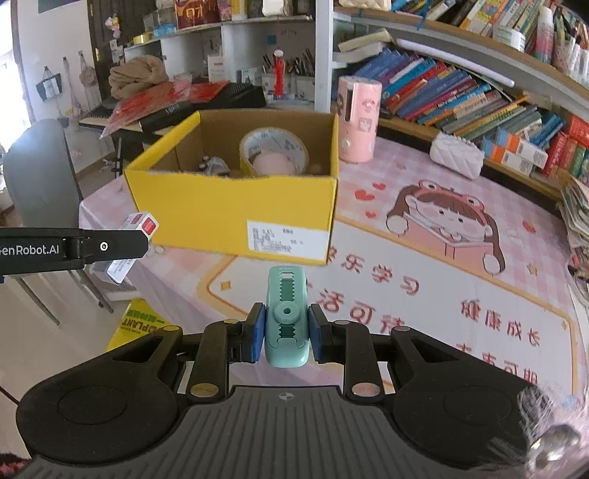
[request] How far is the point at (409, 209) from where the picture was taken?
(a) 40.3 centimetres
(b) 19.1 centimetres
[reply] a
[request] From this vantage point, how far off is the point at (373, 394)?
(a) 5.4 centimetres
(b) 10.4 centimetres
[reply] a
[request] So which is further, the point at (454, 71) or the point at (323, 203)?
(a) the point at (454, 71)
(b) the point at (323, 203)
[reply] a
